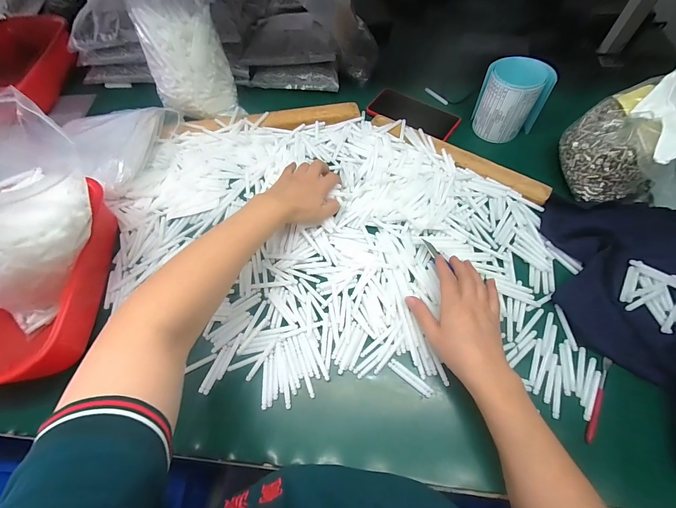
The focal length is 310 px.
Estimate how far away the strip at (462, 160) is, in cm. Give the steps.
Edge pixels: (379, 116), (549, 198)
Physical span across the view ≈ 31.4 cm
Span in pixels = √((549 - 379)² + (198 - 116)²) = 189 px
Depth = focal length × physical span / span in pixels = 310 × 31.4 / 189 = 51.5 cm
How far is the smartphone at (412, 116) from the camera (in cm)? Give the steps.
Edge pixels: (373, 99), (454, 130)
Physical span across the view ≈ 16.1 cm
Span in pixels = √((454 - 373)² + (130 - 99)²) = 87 px
Depth = focal length × physical span / span in pixels = 310 × 16.1 / 87 = 57.4 cm
